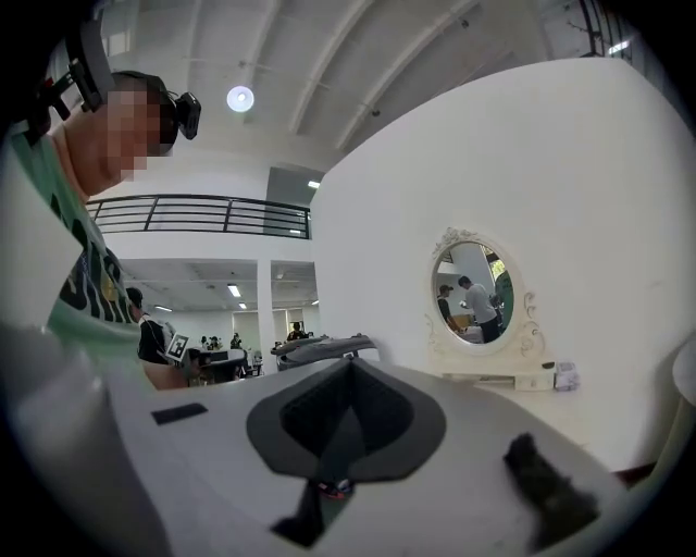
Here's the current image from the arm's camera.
**Question:** how far away is the point at 209,317 from the camera in this shot
Give it in metres. Leave out the unit.
**Answer:** 4.629

**Question:** how far away is the point at 484,239 from the camera in this shot
Give it in metres. Leave out the unit.
**Answer:** 0.696

**Question:** how far away is the point at 474,364 from the camera in this shot
Give it in metres. Leave out the unit.
**Answer:** 0.704

**Question:** how far away is the point at 303,349 from the camera in this shot
Give it in metres. Leave out the unit.
**Answer:** 1.072

**Question:** how far away is the point at 211,323 from the camera in this shot
Give it in metres. Leave out the unit.
**Answer:** 4.612

**Question:** how far away is the point at 483,370 from the camera in this shot
Give it in metres. Leave out the unit.
**Answer:** 0.633

**Question:** Estimate how far from the lens the point at 215,271 is. Give it in metres. Leave out the unit.
**Answer:** 2.964

